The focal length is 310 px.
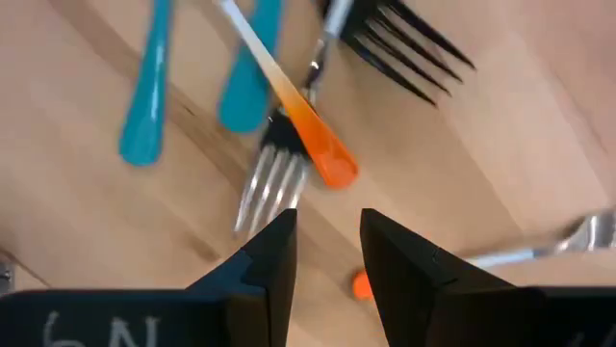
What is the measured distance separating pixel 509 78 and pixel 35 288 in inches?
10.73

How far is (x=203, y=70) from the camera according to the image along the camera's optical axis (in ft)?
0.46

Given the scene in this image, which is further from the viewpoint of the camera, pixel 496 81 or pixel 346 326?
pixel 346 326

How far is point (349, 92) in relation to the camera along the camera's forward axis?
5.65 inches

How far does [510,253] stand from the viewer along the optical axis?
171 millimetres

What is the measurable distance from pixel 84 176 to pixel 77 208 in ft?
0.06

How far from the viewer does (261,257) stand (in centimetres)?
6.9

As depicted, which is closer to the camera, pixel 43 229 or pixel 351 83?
pixel 351 83

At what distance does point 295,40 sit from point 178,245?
12.0 centimetres

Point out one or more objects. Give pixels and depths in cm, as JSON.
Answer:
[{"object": "coral-handled fork", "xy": [310, 140], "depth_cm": 14.4}]

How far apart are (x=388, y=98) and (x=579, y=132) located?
96mm

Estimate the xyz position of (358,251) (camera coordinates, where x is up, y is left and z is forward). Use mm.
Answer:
(-42, -27, 170)

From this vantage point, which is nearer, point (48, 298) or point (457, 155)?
point (48, 298)

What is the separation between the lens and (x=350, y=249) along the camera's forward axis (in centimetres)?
16.9

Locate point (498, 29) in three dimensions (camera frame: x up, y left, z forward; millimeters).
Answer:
(63, -83, 136)

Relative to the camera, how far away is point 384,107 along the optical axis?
0.15 m

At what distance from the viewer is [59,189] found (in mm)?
157

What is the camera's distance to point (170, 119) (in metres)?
0.15
